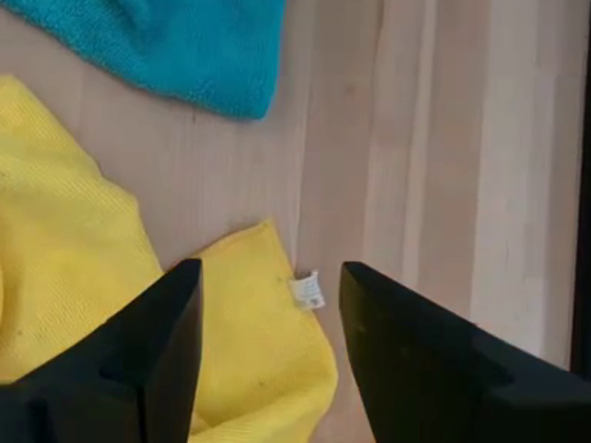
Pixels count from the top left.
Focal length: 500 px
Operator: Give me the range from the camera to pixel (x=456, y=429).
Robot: roughly 6.6 centimetres
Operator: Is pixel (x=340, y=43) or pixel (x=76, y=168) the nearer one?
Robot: pixel (x=76, y=168)
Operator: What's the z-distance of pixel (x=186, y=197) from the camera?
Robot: roughly 29.5 centimetres
